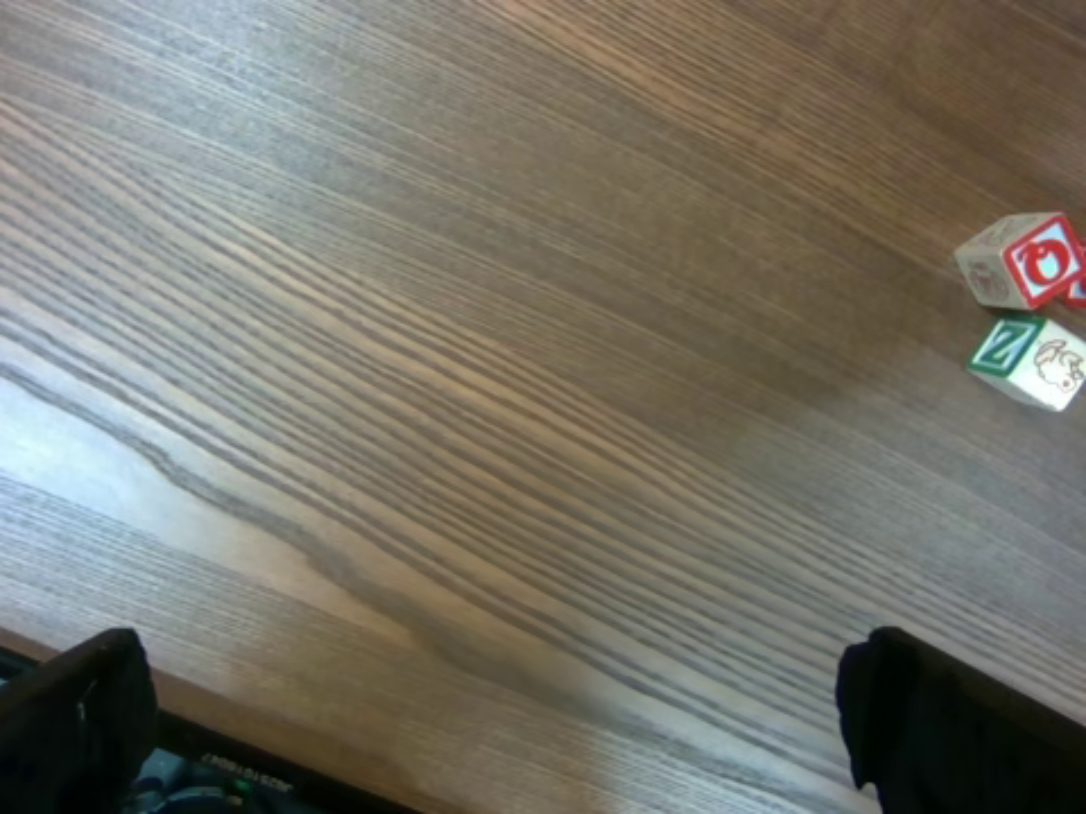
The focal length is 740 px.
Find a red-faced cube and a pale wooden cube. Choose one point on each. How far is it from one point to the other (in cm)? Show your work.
Red-faced cube: pixel (1021, 261), depth ≈ 29.9 cm
Pale wooden cube: pixel (1037, 360), depth ≈ 30.7 cm
Gap in the image plane ≈ 4.2 cm
Depth gap = 30.7 - 29.9 = 0.8 cm
Distance = sqrt(gap in the image plane^2 + depth gap^2) = sqrt(4.2^2 + 0.8^2) = 4.3 cm
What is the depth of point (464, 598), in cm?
35.1
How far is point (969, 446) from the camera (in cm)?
34.7
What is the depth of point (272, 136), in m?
0.305
